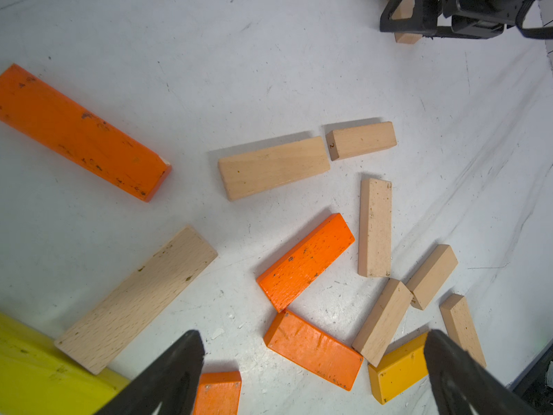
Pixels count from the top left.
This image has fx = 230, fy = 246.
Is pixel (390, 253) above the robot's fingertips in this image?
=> Yes.
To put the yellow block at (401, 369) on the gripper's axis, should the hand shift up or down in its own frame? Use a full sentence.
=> In the gripper frame, pointing straight at the yellow block at (401, 369) requires the gripper to move down.
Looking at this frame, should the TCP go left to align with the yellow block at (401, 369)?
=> no
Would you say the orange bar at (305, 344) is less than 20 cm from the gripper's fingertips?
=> yes
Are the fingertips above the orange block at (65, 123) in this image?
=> No.
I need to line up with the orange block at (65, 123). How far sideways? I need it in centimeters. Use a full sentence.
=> The sideways correction needed to align the end effector with the orange block at (65, 123) is 13.9 cm to the left.
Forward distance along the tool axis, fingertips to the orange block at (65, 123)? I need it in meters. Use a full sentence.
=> Measured along the approach axis, the fingertips are short of the orange block at (65, 123) by 0.078 m.
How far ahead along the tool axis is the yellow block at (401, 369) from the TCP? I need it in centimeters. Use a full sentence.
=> The axial distance from the jaws to the yellow block at (401, 369) is 7.3 cm.
